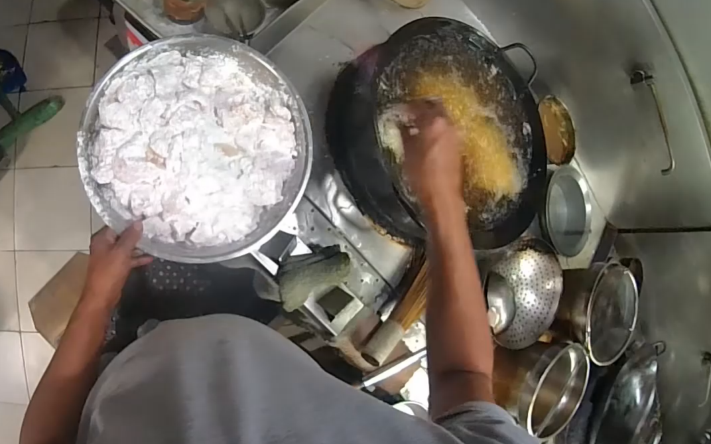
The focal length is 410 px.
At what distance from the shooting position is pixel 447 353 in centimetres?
47.7

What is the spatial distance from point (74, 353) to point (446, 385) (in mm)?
459

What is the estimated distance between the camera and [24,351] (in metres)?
1.02

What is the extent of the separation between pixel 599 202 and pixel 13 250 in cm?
195.0

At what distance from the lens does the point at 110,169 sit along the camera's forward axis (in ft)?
1.63

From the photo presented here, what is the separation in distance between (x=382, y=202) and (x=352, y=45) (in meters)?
0.34

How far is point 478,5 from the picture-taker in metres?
0.96

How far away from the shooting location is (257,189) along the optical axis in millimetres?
589

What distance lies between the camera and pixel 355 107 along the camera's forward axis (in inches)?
30.12

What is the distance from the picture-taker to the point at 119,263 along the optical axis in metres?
0.46

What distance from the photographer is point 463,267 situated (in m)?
0.47

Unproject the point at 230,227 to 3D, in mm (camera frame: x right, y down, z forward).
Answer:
(-183, 8, 587)

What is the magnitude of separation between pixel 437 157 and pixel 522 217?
1.474 feet

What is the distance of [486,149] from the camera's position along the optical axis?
787 millimetres

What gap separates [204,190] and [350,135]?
327 millimetres

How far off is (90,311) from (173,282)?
0.91m

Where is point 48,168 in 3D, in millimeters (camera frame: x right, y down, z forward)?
(-1063, -189, 1145)

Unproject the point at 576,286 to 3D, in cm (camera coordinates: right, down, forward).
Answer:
(59.9, 16.7, 96.9)
